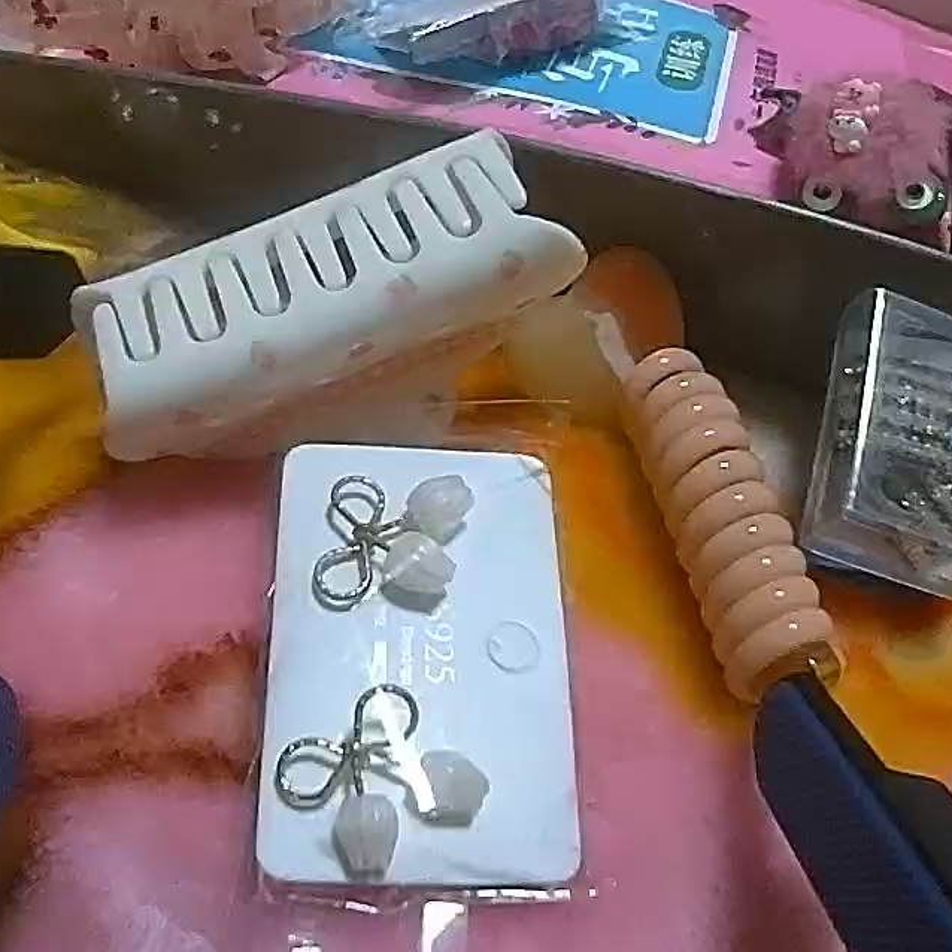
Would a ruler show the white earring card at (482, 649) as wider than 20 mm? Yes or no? yes
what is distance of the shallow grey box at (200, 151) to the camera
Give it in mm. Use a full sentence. Relative to the camera, the shallow grey box at (200, 151) sits at a depth of 174 mm.
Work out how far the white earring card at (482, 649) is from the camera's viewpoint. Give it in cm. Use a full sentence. Measured from the camera, the white earring card at (482, 649) is 11.8 cm away.
